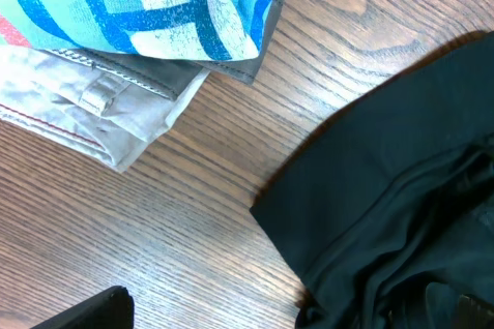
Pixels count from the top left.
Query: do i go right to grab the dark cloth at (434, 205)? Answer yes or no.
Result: Yes
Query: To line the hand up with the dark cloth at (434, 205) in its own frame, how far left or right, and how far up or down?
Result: Right: 89 mm, down: 32 mm
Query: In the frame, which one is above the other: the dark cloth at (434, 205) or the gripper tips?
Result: The dark cloth at (434, 205)
